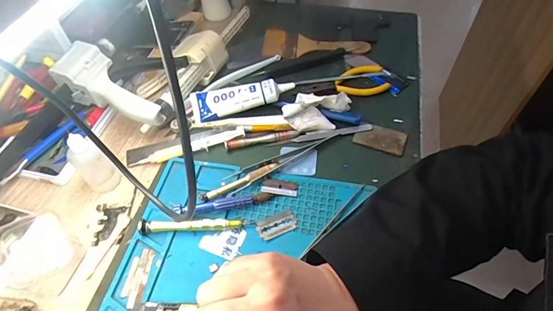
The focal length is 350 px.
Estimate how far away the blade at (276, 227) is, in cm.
36.9
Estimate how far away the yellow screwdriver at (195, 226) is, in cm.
36.6
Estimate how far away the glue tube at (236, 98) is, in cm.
46.1
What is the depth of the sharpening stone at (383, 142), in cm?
43.7
